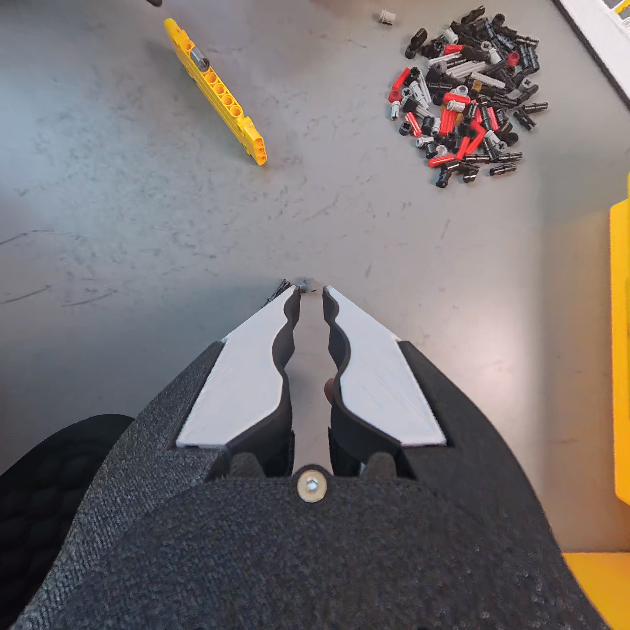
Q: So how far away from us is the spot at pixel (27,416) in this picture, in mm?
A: 162 mm.
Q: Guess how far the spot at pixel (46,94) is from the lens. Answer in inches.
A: 6.8 in.
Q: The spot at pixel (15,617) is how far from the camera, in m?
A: 0.136 m.
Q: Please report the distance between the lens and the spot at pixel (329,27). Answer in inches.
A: 7.1 in.
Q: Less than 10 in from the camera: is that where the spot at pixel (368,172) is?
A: Yes.
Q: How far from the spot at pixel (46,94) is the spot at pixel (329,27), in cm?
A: 19.4 cm.
